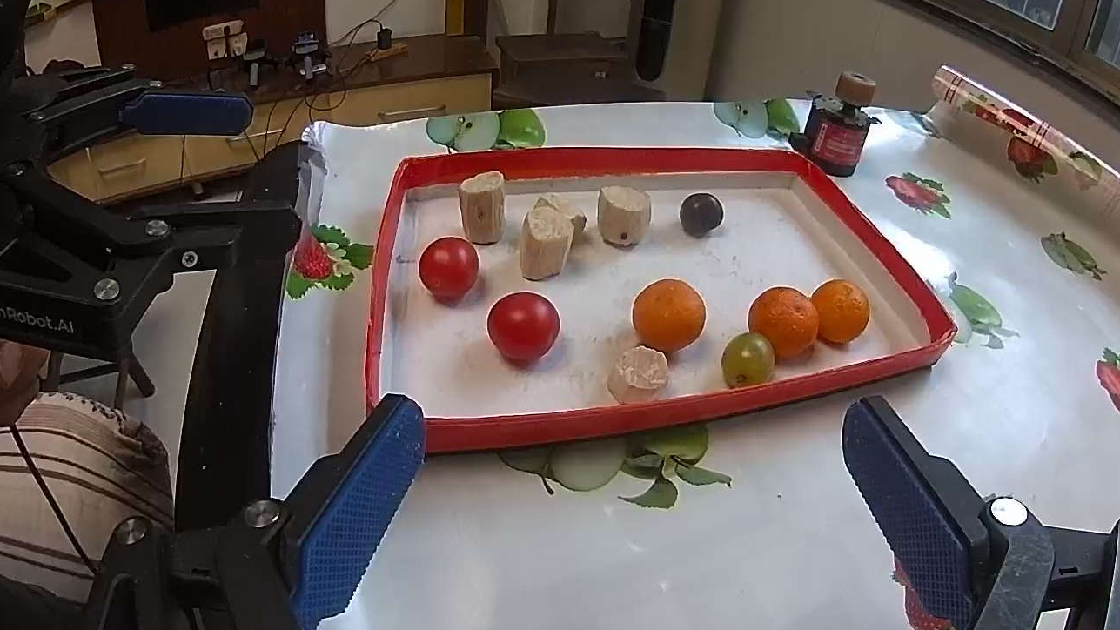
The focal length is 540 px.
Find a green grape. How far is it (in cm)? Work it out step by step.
Location: (748, 357)
Endpoints: (720, 362), (774, 356)
Apparent span = sqrt((774 - 720)^2 + (362 - 356)^2) = 54 px
True span ≈ 2.5 cm
Distance = focal length * true span / apparent span = 540 * 2.5 / 54 = 25.0 cm
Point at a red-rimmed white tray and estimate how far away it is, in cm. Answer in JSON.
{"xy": [383, 277], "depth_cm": 24.6}
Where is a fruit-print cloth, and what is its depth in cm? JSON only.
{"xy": [705, 607], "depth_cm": 16.3}
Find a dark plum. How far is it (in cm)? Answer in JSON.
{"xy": [702, 213], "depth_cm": 33.7}
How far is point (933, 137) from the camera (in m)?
0.581
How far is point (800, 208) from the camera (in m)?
0.395
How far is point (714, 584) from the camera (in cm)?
17.1
